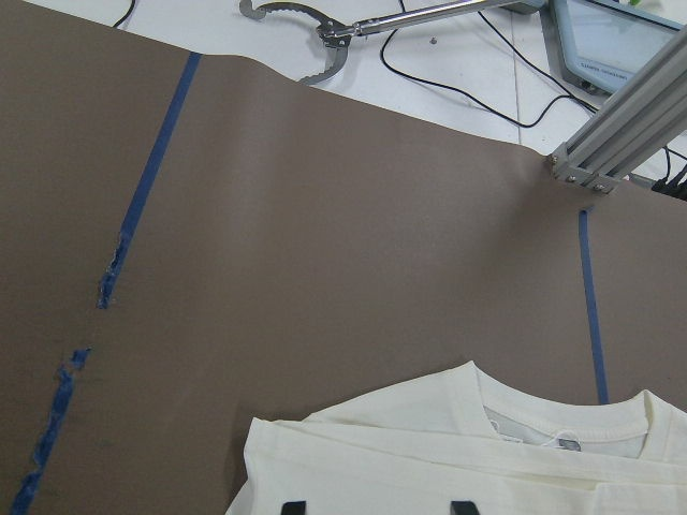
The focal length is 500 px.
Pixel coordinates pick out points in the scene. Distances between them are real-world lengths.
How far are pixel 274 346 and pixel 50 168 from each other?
0.214 meters

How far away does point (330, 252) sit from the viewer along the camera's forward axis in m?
0.407

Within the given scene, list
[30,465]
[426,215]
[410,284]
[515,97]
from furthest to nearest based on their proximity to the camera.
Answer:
[515,97]
[426,215]
[410,284]
[30,465]

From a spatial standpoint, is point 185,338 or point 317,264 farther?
point 317,264

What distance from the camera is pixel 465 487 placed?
0.350 metres

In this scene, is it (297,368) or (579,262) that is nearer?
(297,368)

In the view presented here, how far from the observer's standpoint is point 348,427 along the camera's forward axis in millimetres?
345

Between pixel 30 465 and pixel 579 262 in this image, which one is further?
pixel 579 262

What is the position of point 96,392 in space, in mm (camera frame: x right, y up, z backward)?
(-157, -83, -315)

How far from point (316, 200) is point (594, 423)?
0.291m

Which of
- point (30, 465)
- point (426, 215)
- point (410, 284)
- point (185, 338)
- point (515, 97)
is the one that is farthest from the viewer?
point (515, 97)

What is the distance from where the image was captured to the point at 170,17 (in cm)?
61.3

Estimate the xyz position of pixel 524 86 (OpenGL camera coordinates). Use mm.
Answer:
(270, 261, -747)

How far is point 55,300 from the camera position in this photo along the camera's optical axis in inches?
13.12

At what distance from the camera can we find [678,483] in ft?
1.307

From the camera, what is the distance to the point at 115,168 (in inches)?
15.28

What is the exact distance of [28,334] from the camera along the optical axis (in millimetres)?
319

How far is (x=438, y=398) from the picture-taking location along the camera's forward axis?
37.4cm

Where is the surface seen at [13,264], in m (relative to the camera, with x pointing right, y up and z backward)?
(-0.223, -0.003, -0.336)

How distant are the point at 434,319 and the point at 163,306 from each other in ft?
0.681

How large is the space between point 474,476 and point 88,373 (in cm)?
27.2

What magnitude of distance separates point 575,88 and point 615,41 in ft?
0.461

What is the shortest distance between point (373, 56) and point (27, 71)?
428 mm
